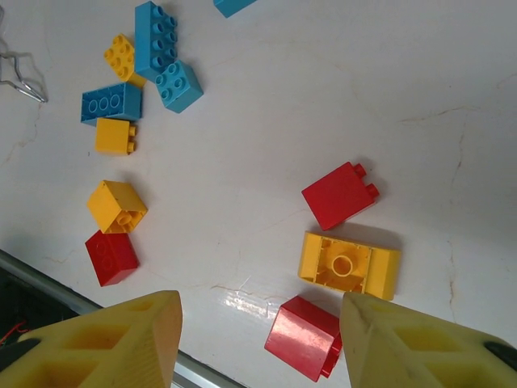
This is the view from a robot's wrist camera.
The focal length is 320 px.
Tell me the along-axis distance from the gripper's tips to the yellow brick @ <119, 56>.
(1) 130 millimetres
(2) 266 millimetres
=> 2
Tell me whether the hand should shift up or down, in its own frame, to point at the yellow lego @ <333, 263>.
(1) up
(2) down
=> 2
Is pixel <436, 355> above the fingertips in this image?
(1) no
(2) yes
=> 1
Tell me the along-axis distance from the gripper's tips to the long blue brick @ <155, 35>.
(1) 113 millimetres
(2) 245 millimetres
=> 2
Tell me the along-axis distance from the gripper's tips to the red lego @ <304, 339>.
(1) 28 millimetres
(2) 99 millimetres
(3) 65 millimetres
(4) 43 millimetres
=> 3
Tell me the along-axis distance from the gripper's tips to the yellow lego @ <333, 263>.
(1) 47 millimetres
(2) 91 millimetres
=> 2
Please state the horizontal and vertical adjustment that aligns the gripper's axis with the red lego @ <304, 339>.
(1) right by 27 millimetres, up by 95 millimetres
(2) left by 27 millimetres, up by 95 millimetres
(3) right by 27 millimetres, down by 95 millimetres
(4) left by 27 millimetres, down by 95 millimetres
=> 3
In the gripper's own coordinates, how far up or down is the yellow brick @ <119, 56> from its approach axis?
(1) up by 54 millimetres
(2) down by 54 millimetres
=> 1
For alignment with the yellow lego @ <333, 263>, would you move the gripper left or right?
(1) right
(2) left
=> 1
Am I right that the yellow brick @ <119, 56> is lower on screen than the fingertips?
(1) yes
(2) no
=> 2
